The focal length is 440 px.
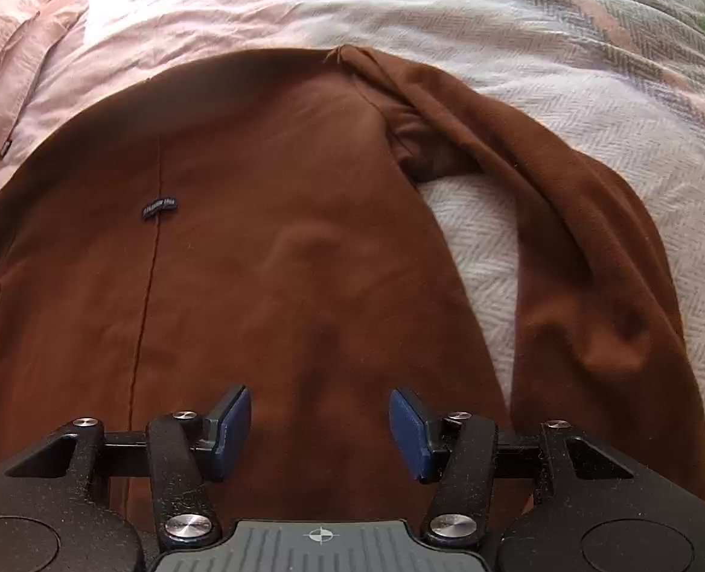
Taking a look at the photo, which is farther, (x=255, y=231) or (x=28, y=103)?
(x=28, y=103)

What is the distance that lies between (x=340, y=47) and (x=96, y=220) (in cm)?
25.8

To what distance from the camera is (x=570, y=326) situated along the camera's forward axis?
186mm

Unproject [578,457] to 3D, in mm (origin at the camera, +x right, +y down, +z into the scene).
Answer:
(48, 35, 81)

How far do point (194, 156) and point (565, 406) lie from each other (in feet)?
1.069

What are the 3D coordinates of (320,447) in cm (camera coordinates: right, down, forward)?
(-1.4, 7.5, 20.2)

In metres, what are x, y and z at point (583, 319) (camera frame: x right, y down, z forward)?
(0.104, 0.015, 0.186)

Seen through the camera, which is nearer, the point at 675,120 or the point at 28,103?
the point at 675,120

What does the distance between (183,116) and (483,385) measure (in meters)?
0.332

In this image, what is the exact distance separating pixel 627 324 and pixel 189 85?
1.257 feet

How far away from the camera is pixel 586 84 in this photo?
29.1 cm

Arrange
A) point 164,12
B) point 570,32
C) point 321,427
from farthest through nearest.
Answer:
point 164,12 > point 570,32 > point 321,427

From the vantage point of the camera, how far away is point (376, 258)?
0.242 m

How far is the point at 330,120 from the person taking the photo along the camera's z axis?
0.312 metres

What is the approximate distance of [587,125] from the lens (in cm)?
26.5

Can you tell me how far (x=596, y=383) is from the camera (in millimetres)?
171

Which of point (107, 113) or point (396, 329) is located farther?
point (107, 113)

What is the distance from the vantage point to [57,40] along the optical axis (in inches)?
25.22

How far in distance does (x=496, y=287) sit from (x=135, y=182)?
11.88 inches

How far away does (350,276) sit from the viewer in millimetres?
243

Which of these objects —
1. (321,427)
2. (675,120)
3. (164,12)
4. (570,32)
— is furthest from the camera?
(164,12)

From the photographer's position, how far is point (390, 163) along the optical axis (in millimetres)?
260

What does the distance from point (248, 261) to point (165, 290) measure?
0.061 metres
